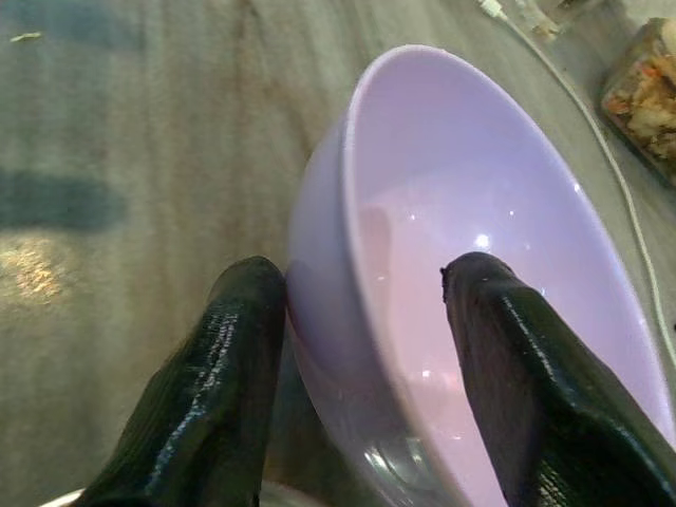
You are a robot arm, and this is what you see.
which nearer pixel (x=244, y=191) or pixel (x=623, y=113)	pixel (x=244, y=191)
distance camera to pixel (x=512, y=21) (mm)	316
pixel (x=609, y=411) camera range (mm)	57
